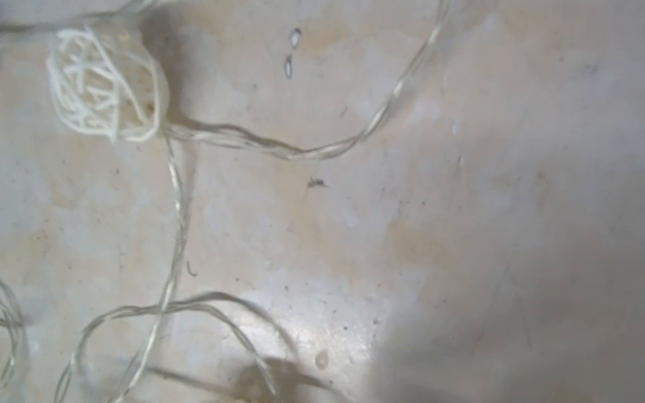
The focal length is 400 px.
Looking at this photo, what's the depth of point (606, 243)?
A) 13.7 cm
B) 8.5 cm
B)
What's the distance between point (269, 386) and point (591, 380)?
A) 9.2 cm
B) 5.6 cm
A)
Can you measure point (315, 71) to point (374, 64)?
1.6 cm.
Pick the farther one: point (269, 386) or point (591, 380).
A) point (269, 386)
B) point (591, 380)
A)
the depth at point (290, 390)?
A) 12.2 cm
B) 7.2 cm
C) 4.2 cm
A)
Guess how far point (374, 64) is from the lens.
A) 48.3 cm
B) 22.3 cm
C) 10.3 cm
C)
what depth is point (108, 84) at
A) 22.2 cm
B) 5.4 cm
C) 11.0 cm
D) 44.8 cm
C)
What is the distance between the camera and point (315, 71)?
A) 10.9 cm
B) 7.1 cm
A)
